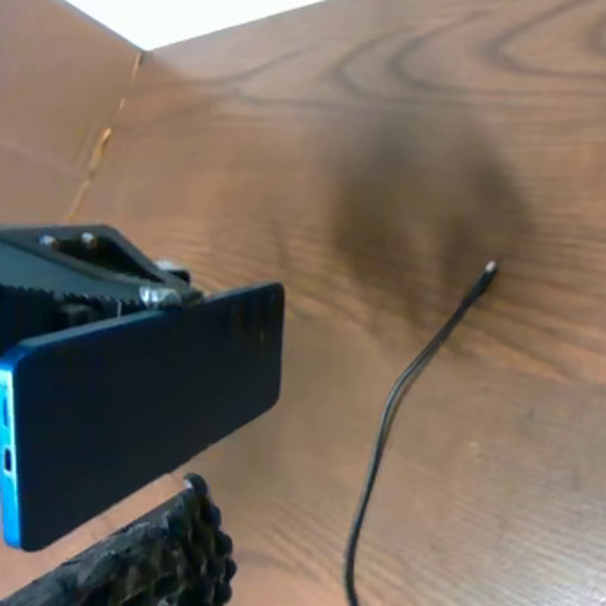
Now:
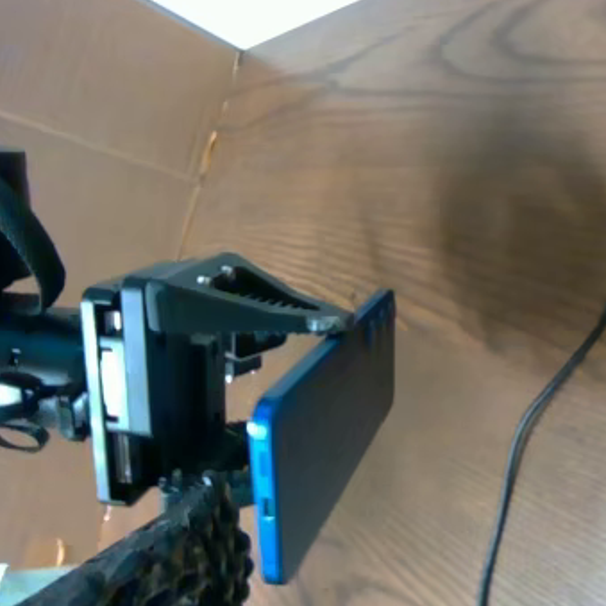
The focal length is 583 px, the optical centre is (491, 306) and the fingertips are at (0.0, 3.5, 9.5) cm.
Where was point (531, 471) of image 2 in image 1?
[399, 435]
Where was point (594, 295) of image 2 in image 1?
[459, 284]
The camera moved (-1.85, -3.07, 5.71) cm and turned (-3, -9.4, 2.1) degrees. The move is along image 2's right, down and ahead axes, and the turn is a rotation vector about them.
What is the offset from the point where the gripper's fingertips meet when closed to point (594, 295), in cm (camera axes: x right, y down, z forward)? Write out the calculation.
Same point in image 1: (459, 284)
Lens distortion: small
Without the rotation = (459, 284) rotated by (3, 9.4, -2.1) degrees = (554, 253)
Parallax in y = 253 - 295 = -42 px
Pixels from centre = 253 - 306 = -53 px
Depth = (focal length * move down - pixels from centre * move ahead) / parallax = (583 * (-3.07) - (-53) * 5.71) / (-42) = (-1789.81 - (-302.63)) / (-42) = -1487.18 / (-42) = 35.4 cm
Right of the camera = (x - centre x) * depth / focal length = (594 - 491) * 35.4 / 583 = 6.3 cm
Down from the camera = (y - centre y) * depth / focal length = (295 - 306) * 35.4 / 583 = -0.7 cm
From the fingertips = (right, down, depth) - fingertips = (6.3, -0.7, 35.4) - (0.0, 3.5, 9.5) = (6.3, -4.2, 25.9) cm
Between the fingers? no
